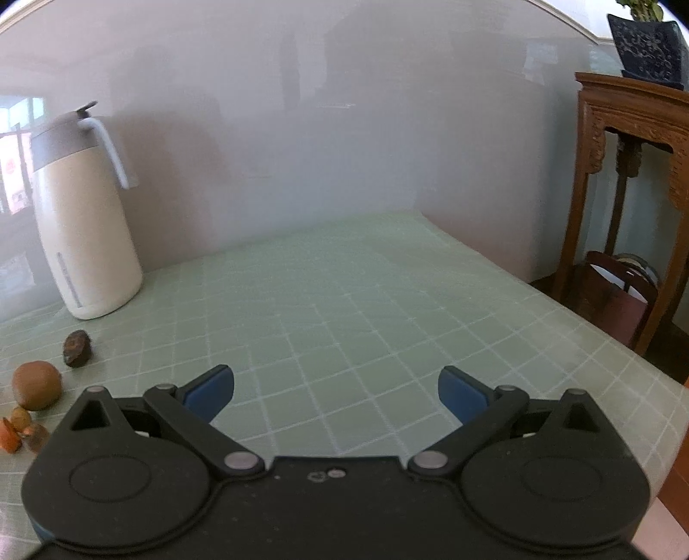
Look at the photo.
The estimated depth of the spot at 309,223 from the camera is 511 mm.
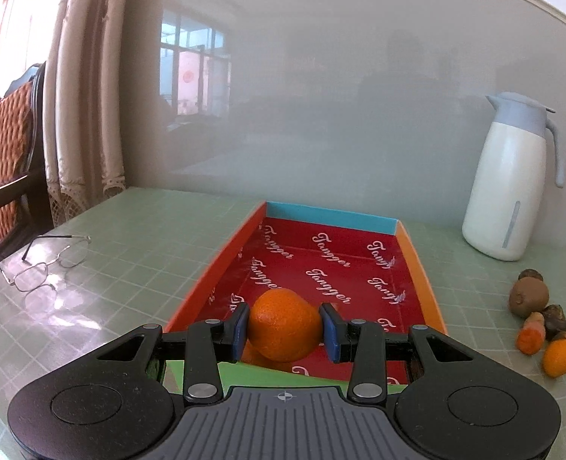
The estimated depth of the spot at 308,292 from the camera is 274 mm.
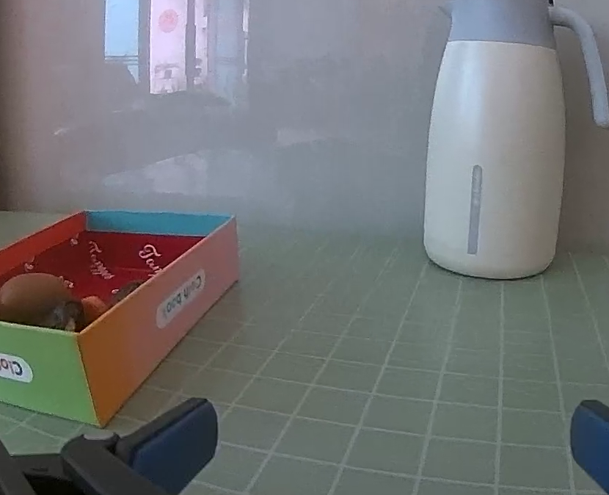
The estimated depth of the spot at 392,110 from the camera is 580 mm.
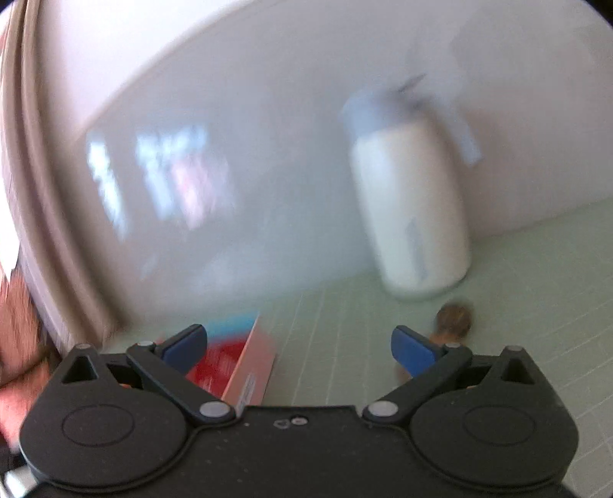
The estimated depth of the spot at 512,208 from the camera is 377 mm.
